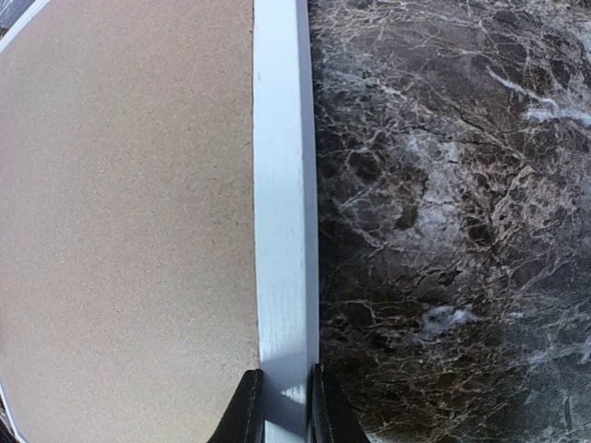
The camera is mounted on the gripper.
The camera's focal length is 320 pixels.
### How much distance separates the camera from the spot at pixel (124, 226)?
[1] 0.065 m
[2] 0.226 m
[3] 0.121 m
[3] 0.121 m

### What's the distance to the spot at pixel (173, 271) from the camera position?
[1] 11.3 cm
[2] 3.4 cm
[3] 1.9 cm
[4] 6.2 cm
[1] 11.3 cm

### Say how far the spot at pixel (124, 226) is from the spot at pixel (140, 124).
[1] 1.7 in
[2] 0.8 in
[1] 1.7 in

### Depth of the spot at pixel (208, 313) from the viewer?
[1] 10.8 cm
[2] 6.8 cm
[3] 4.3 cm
[1] 10.8 cm

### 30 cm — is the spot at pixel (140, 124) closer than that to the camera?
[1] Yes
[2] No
[1] Yes

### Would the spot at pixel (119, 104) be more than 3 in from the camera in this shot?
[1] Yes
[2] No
[1] Yes

